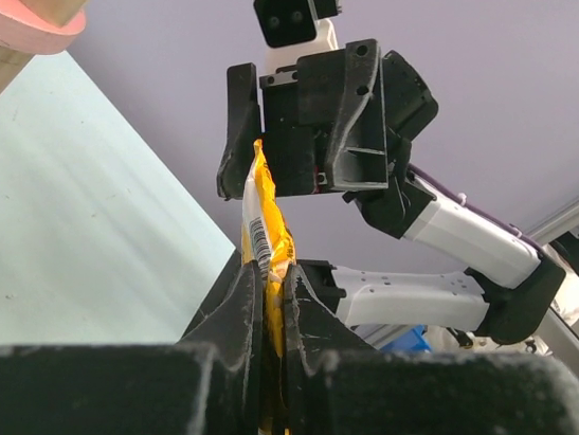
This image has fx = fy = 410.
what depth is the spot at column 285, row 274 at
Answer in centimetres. Roughly 13.2 cm.
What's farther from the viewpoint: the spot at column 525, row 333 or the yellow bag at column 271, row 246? The spot at column 525, row 333 is the farther one.
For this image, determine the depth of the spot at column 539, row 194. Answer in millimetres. I'd estimate 758 mm.
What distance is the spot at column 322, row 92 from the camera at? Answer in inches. Depth: 11.7 in.
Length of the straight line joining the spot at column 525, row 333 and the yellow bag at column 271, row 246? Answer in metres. Roughly 0.497 m in a straight line.
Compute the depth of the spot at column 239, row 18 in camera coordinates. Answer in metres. I'd estimate 0.708 m.
